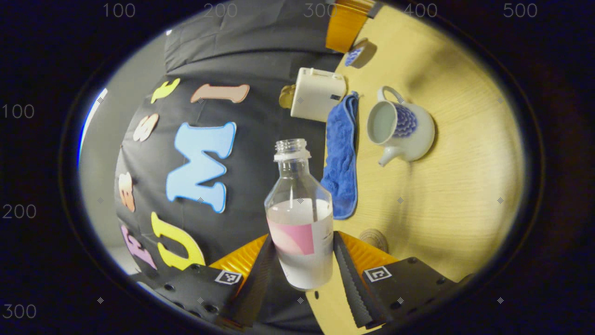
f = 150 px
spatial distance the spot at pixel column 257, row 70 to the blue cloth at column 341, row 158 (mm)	717
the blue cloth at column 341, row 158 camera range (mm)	364
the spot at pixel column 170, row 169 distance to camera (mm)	475
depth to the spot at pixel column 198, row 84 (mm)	555
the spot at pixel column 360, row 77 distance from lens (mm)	324
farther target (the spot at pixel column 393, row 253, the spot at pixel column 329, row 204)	spot at pixel column 393, row 253
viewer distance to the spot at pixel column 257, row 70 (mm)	609
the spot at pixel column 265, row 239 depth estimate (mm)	122
